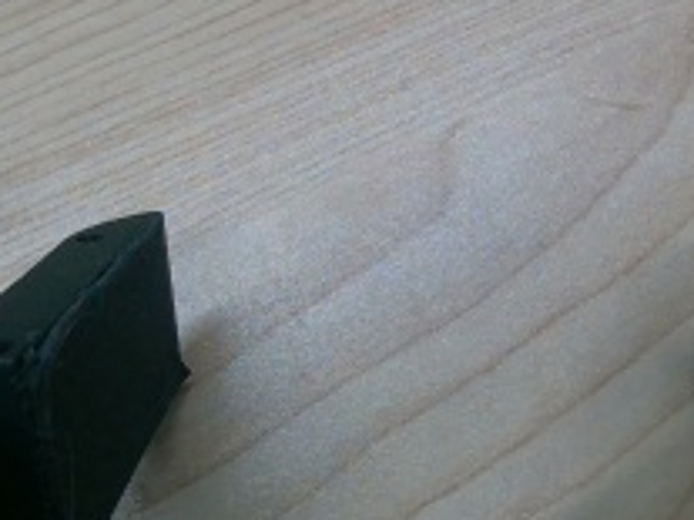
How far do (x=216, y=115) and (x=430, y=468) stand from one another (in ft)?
0.221

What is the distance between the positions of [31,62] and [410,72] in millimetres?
65

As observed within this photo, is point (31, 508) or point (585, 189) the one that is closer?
point (31, 508)

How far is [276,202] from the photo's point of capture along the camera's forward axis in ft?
0.380

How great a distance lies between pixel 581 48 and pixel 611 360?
57 millimetres

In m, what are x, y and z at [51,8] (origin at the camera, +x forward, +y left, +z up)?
(0.136, 0.052, 0.045)

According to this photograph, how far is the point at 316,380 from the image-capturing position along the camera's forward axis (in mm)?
103

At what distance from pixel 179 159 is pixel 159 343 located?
0.039 m

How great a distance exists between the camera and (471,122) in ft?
0.396

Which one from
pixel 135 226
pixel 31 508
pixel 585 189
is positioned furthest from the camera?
pixel 585 189

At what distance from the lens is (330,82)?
0.126 m

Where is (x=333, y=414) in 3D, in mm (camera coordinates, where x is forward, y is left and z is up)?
(101, 2, -21)

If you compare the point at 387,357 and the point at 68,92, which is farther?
the point at 68,92

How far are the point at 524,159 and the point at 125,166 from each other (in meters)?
0.064

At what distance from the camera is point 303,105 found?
124 mm

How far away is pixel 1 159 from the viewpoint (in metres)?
0.122

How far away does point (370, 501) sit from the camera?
95mm

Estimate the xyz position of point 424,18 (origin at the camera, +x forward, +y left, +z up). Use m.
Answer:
(0.131, -0.014, 0.043)

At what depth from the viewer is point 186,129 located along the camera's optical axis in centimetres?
12.3

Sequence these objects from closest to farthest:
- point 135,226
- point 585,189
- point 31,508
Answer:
point 31,508 < point 135,226 < point 585,189

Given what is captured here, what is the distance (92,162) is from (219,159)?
0.021 meters

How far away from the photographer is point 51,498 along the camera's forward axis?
0.071m

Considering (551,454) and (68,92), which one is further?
(68,92)
